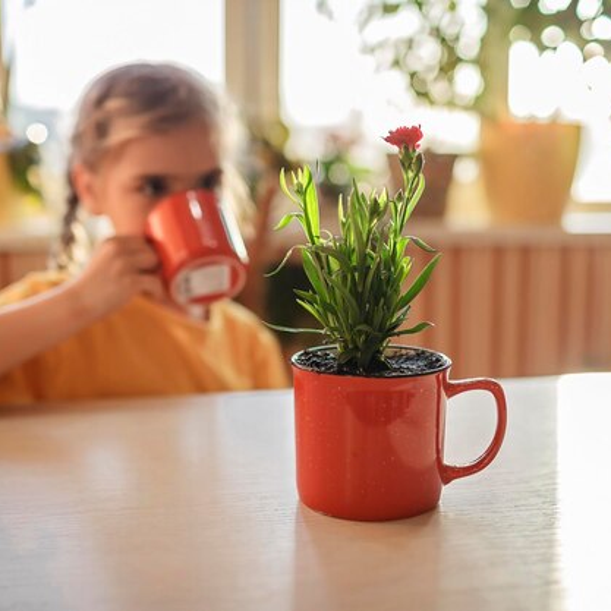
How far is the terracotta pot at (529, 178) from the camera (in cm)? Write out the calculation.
Endpoints: (529, 120), (529, 225)
Real span ~ 22.8 cm
Apparent span = 225 - 120 = 105 px
Focal length ~ 920 px
Depth = focal length * real span / apparent span = 920 * 22.8 / 105 = 199.8 cm
